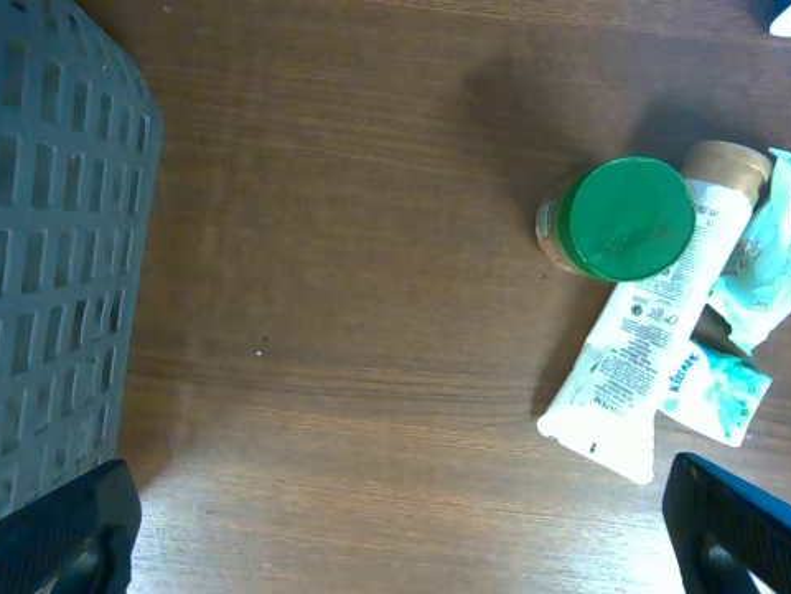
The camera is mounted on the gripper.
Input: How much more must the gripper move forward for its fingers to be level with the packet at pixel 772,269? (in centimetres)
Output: 22.5 centimetres
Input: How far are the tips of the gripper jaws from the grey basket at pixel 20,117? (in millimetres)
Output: 209 millimetres
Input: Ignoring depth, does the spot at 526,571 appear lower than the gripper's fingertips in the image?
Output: Yes
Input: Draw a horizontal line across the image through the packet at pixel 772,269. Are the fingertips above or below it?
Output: Below
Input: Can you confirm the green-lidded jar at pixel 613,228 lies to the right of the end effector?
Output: Yes
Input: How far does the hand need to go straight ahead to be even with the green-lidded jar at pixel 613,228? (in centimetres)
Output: 19.5 centimetres
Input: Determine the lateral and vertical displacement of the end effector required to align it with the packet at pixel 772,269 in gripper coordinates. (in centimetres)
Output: Right by 22.0 centimetres, then down by 5.3 centimetres
